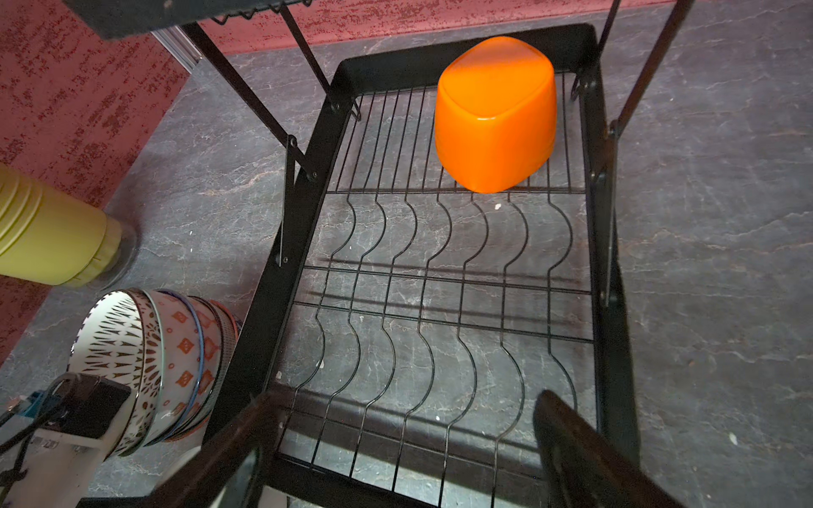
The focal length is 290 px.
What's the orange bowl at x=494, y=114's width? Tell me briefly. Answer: Approximately 10.4 cm.
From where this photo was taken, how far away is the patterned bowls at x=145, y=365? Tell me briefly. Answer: That's 19.3 cm.
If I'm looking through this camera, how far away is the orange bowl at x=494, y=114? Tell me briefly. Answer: 22.5 cm, roughly.
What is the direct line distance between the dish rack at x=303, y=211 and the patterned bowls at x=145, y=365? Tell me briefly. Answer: It's about 17.2 cm.
